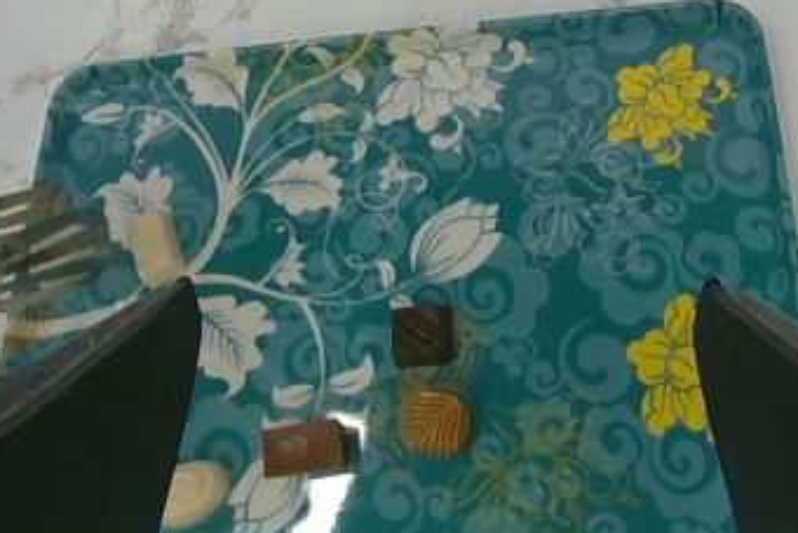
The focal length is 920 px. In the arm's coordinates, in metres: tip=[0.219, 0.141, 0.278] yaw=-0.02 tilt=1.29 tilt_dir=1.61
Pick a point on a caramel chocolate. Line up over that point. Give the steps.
Caramel chocolate: pixel (299, 449)
Going straight down, the gripper lands at: (572, 482)
Error right in the image ≈ -0.115 m
Error up in the image ≈ 0.016 m
Image right, in the arm's axes = (cos(yaw), sin(yaw)) = (cos(-0.02), sin(-0.02)) = (1.000, -0.020)
Image up, in the arm's axes = (-sin(yaw), cos(yaw)) = (0.020, 1.000)
Move = error right × image right + error up × image up = -0.115 × (1.000, -0.020) + 0.016 × (0.020, 1.000) = (-0.115, 0.018) m
Target = tip + move = (0.219, 0.141) + (-0.115, 0.018) = (0.104, 0.159) m
Distance to move = √((-0.115)² + 0.018²) = 0.116 m
Lined up already (within 0.02 m)? 0.116 ≥ 0.02, so no
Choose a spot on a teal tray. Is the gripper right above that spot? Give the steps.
Teal tray: pixel (548, 177)
Going straight down, the gripper lands at: (572, 482)
Error right in the image ≈ -0.003 m
Error up in the image ≈ 0.140 m
Image right, in the arm's axes = (cos(yaw), sin(yaw)) = (cos(-0.02), sin(-0.02)) = (1.000, -0.020)
Image up, in the arm's axes = (-sin(yaw), cos(yaw)) = (0.020, 1.000)
Move = error right × image right + error up × image up = -0.003 × (1.000, -0.020) + 0.140 × (0.020, 1.000) = (0.000, 0.140) m
Target = tip + move = (0.219, 0.141) + (0.000, 0.140) = (0.219, 0.281) m
Distance to move = √(0.000² + 0.140²) = 0.140 m
Lined up (within 0.02 m)? 0.140 ≥ 0.02, so no
